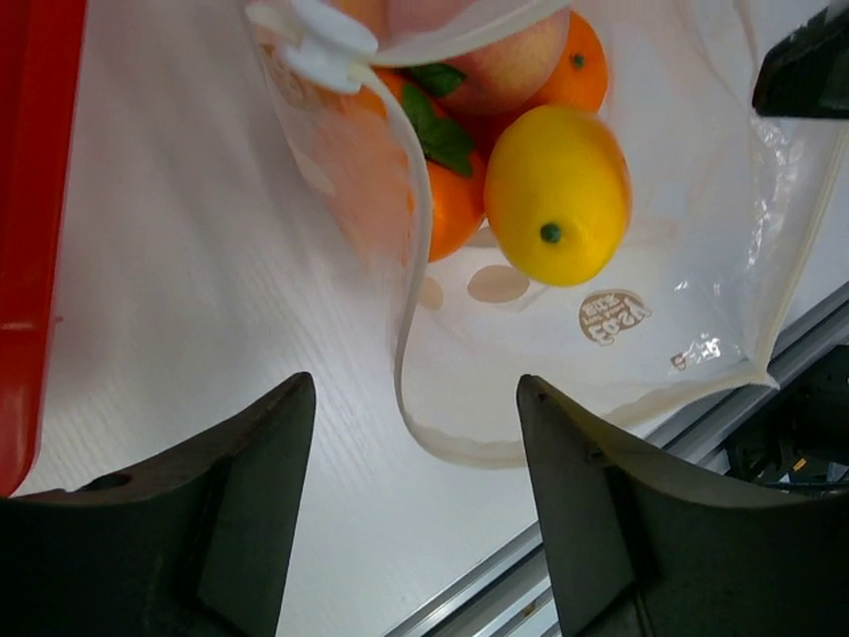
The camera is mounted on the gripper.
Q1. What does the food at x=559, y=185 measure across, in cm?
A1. About 5.4 cm

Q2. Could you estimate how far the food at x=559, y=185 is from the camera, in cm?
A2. About 18.1 cm

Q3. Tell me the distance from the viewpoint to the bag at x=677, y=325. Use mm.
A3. About 410 mm

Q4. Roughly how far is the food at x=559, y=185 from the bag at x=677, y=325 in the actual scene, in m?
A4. About 0.280 m

